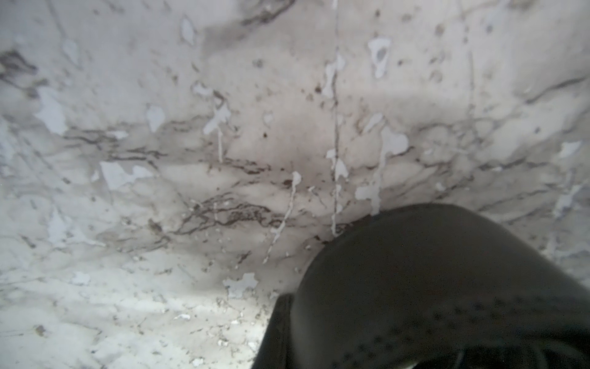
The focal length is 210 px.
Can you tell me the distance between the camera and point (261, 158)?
0.231ft

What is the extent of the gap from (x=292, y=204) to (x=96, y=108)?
68 mm

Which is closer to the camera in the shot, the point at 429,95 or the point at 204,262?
the point at 429,95

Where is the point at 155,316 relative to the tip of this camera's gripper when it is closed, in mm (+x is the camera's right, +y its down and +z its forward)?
(-67, 6, 1)

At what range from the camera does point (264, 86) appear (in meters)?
0.06

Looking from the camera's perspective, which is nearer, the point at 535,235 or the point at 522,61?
the point at 522,61

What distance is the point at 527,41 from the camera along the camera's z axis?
6.0 cm

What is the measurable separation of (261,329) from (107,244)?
0.07m

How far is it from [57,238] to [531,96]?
0.569 feet

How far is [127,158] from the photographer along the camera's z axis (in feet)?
0.23

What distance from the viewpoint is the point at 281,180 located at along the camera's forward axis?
7.4 centimetres

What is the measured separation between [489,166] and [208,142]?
3.87 inches

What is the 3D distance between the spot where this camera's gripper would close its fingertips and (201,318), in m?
0.05

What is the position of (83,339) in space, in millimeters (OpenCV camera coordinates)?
(-106, 70, 101)

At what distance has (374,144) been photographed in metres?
0.07

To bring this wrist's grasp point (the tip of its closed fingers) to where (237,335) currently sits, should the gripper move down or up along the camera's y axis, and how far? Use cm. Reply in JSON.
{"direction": "down", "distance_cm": 1.9}

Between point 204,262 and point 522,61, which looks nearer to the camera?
point 522,61

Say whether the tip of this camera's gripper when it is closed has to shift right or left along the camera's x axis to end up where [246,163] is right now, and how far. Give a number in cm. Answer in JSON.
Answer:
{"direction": "left", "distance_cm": 1.8}

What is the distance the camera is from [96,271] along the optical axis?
0.282ft

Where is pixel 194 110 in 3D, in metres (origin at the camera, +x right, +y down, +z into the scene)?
(-0.032, -0.022, 0.064)

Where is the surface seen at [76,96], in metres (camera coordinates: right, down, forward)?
(-0.066, -0.026, 0.062)

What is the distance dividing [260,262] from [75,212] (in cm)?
7.0

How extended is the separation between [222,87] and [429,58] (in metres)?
0.06

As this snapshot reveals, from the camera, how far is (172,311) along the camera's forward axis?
9.6cm

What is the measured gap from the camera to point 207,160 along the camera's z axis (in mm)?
70
